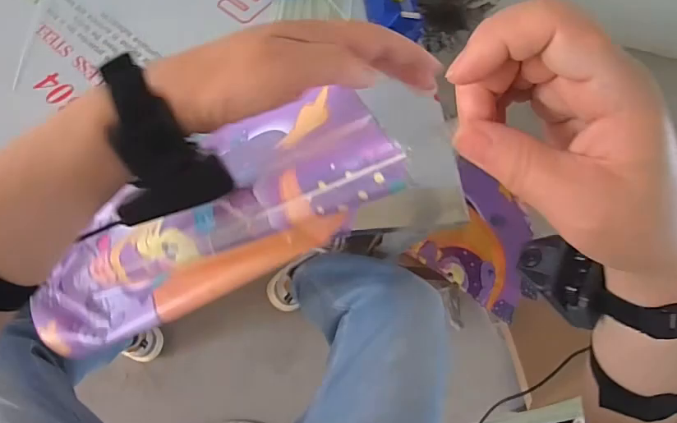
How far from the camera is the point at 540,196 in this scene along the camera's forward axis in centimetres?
17.4

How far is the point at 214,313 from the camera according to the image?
101.7 centimetres

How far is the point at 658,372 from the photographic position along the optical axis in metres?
0.25

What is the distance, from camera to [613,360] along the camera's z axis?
0.28 metres

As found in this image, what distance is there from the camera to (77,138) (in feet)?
0.73

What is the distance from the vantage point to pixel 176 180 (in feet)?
0.93

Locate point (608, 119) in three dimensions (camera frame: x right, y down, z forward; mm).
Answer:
(92, -30, 152)

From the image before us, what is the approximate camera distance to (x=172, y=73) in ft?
0.78

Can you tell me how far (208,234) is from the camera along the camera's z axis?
1.052ft

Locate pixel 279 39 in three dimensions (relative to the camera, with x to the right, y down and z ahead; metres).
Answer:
(-0.029, -0.086, 0.243)

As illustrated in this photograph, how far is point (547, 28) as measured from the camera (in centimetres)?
14.5
